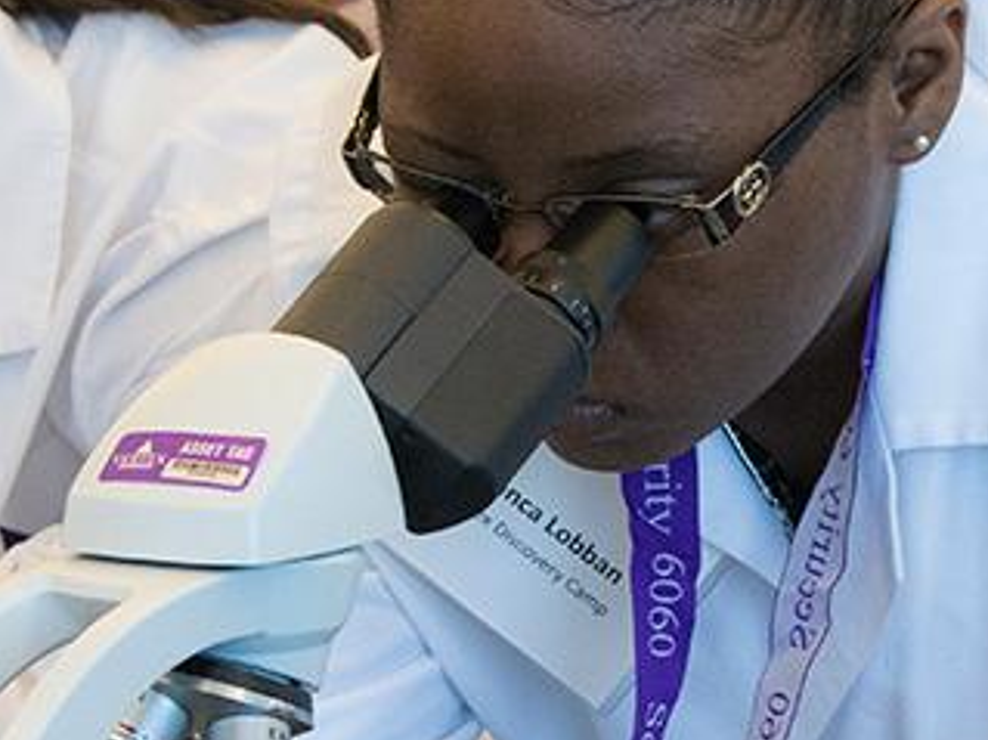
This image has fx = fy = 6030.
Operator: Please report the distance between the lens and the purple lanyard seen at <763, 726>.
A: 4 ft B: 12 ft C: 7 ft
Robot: C: 7 ft
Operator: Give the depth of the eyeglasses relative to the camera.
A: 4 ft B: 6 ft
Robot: B: 6 ft
